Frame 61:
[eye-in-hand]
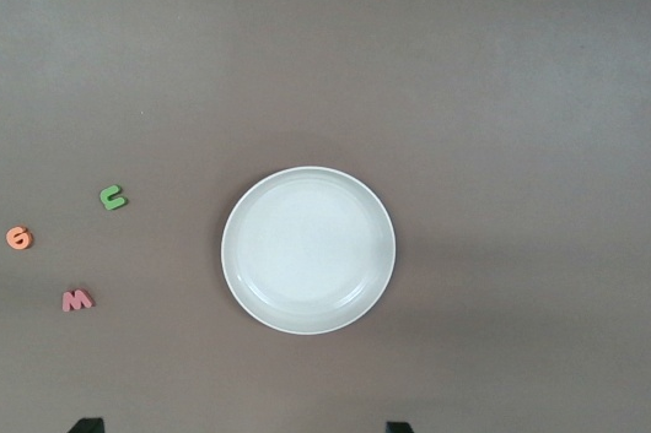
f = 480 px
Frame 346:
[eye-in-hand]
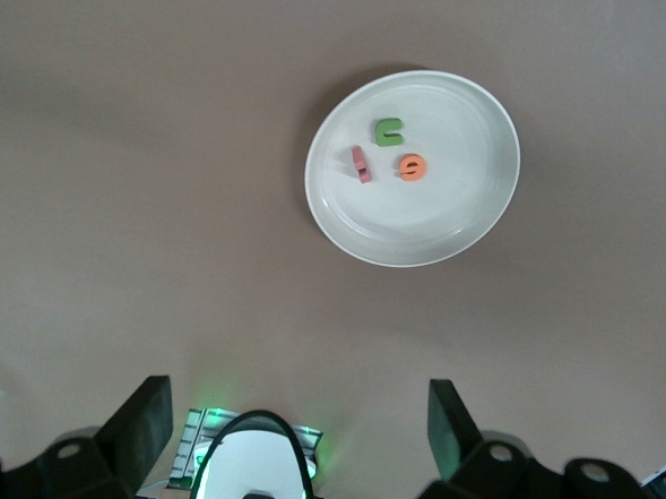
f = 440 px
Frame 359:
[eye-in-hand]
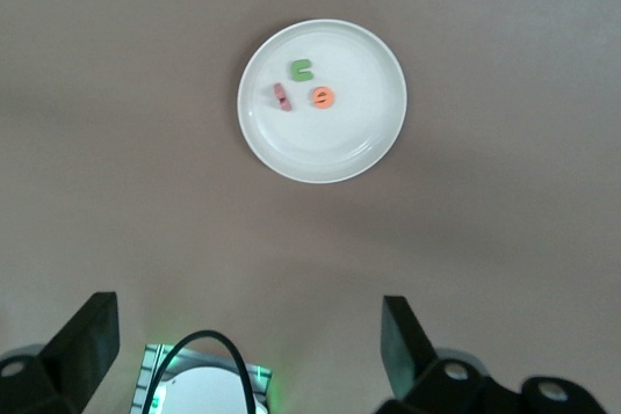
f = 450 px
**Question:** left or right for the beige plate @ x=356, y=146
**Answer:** right

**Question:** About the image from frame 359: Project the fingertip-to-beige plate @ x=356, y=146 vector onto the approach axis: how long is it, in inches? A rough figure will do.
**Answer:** 16 inches

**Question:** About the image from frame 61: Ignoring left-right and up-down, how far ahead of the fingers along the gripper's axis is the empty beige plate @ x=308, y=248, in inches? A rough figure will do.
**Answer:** 16 inches

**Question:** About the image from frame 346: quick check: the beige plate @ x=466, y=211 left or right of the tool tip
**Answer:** right

